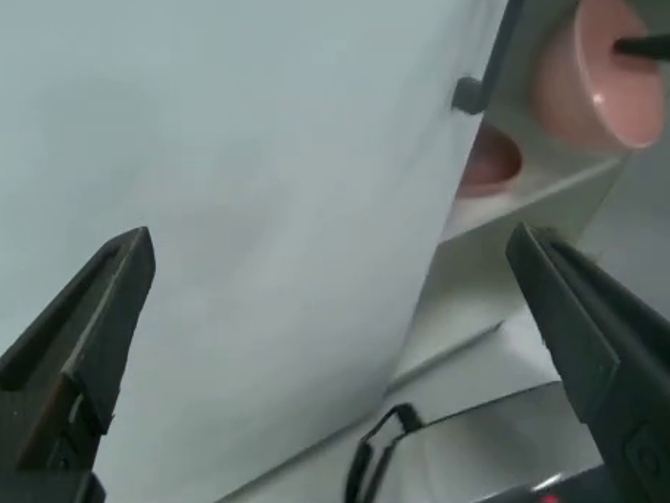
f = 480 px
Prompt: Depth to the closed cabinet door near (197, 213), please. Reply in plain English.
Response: From where the picture was taken, the closed cabinet door near (197, 213) is about 0.258m away.

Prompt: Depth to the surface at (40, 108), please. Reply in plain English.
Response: From where the picture was taken, the surface at (40, 108) is about 0.177m away.

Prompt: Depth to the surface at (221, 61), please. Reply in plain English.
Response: From where the picture was taken, the surface at (221, 61) is about 0.209m away.

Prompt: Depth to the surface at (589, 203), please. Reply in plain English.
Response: From where the picture was taken, the surface at (589, 203) is about 0.730m away.

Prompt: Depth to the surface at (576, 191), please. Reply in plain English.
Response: From where the picture was taken, the surface at (576, 191) is about 0.742m away.

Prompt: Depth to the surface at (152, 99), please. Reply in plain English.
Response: From where the picture was taken, the surface at (152, 99) is about 0.202m away.

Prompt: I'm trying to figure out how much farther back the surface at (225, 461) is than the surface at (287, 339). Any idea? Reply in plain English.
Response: The camera's distance to the surface at (225, 461) is greater than its distance to the surface at (287, 339) by 0.092m.

